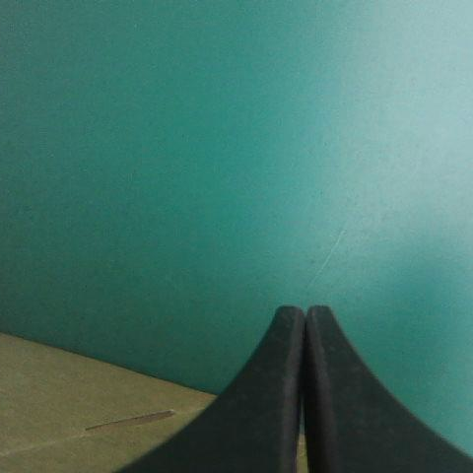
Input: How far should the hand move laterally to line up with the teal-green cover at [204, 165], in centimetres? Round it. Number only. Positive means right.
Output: -6
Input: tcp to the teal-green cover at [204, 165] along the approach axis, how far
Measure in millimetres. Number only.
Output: 186
